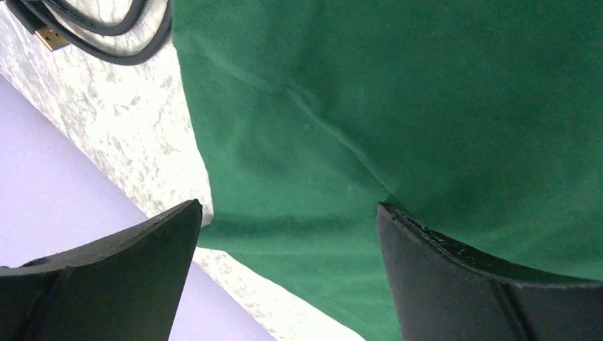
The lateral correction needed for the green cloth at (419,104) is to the right.
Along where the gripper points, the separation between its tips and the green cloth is 0.6 centimetres.
